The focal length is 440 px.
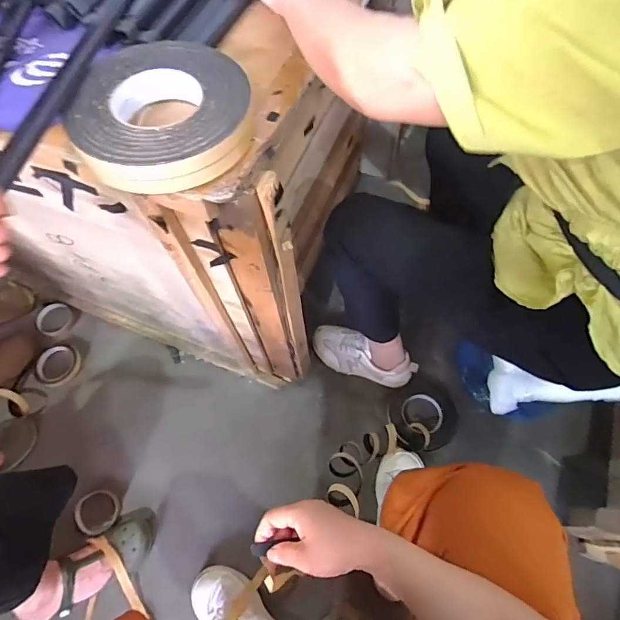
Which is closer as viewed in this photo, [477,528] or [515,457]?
[477,528]

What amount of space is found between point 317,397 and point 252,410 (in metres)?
0.143

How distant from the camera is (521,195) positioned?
23.43 inches

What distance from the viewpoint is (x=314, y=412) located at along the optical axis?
92.8 cm

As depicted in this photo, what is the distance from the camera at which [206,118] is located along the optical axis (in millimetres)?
376

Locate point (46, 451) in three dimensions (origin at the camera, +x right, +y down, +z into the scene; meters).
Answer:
(-0.544, 0.293, 0.910)

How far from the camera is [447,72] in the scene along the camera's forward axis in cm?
32.0

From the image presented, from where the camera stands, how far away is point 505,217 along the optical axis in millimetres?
591

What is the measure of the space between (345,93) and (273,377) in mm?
652

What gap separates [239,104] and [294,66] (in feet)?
0.417

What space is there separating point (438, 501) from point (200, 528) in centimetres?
56.6

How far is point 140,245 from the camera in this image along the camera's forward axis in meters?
0.597

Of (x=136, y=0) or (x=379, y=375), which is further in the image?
(x=379, y=375)

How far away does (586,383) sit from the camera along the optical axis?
1.814 feet

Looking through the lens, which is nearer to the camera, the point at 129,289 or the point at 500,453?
the point at 129,289

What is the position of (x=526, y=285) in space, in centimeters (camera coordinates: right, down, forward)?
(25.2, -2.8, 51.2)

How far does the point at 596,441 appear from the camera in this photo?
0.871 m

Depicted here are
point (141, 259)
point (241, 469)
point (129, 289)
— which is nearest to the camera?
point (141, 259)

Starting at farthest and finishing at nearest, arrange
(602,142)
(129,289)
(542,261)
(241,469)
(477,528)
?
(241,469), (129,289), (542,261), (477,528), (602,142)

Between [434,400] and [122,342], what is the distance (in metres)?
0.705

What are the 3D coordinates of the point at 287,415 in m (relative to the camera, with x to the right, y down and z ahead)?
(-0.048, 0.223, 0.928)

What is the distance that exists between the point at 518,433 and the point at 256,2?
859 millimetres

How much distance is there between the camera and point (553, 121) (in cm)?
31.2
